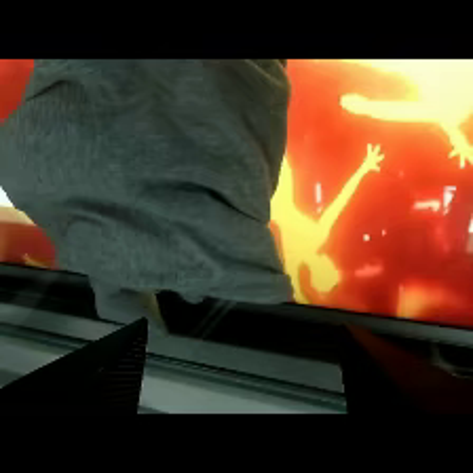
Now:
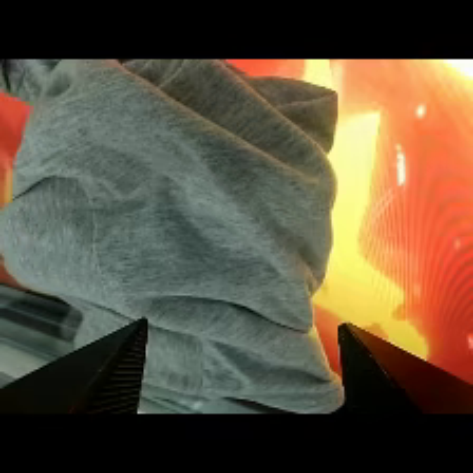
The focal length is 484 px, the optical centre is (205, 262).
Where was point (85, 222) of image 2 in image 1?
[88, 122]
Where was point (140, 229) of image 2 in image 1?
[137, 127]
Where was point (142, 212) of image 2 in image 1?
[139, 113]
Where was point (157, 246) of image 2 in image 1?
[150, 140]
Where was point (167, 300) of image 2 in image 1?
[155, 190]
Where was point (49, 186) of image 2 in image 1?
[60, 94]
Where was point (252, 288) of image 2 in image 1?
[223, 178]
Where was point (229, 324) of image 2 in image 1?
[203, 211]
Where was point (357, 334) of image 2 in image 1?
on the gripper
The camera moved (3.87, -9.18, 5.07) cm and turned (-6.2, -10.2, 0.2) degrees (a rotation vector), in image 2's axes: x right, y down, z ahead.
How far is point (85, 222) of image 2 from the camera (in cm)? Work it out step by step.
Match in image 1: (88, 122)
Lens distortion: small
With the camera's turn undone = (88, 122) rotated by (6.2, 10.2, -0.2) degrees = (173, 68)
Parallax in y = 68 - 222 = -154 px
Pixels from centre = 68 - 262 = -194 px
Depth = (focal length * move down - pixels from centre * move ahead) / parallax = (484 * (-9.18) - (-194) * 5.07) / (-154) = (-4443.12 - (-983.58)) / (-154) = -3459.54 / (-154) = 22.5 cm
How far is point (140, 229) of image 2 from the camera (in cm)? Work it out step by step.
Match in image 1: (137, 127)
Lens distortion: small
With the camera's turn undone = (137, 127) rotated by (6.2, 10.2, -0.2) degrees = (222, 70)
Parallax in y = 70 - 229 = -159 px
Pixels from centre = 70 - 262 = -192 px
Depth = (focal length * move down - pixels from centre * move ahead) / parallax = (484 * (-9.18) - (-192) * 5.07) / (-159) = (-4443.12 - (-973.44)) / (-159) = -3469.68 / (-159) = 21.8 cm
